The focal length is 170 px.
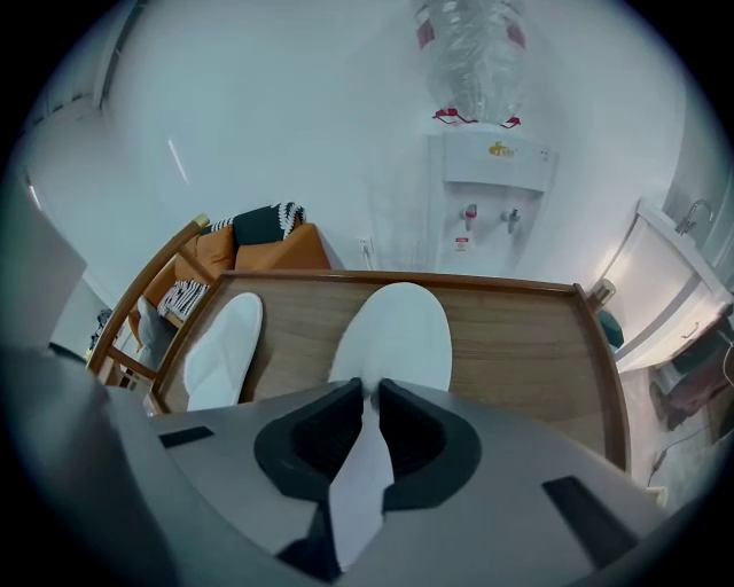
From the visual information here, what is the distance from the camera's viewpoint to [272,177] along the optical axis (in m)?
0.667

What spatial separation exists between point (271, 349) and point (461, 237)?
486mm

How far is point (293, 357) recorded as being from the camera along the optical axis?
0.184m

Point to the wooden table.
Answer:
(539, 343)

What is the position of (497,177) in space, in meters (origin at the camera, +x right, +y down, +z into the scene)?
(0.261, -0.243, 0.265)

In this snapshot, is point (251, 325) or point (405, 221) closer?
point (251, 325)

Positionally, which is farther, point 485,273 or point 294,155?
point 294,155

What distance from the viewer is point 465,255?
0.454 metres

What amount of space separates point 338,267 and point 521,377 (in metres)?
0.977

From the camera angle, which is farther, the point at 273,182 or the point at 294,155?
the point at 273,182

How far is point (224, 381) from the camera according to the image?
0.164 metres

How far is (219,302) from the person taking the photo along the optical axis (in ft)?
0.904

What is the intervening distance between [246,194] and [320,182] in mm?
492

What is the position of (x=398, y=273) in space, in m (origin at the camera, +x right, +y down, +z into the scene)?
(0.037, -0.029, 0.221)

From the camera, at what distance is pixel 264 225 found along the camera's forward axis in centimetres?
79.3

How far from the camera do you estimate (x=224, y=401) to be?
0.148 metres

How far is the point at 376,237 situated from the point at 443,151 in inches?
21.45

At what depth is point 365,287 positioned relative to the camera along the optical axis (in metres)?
0.229
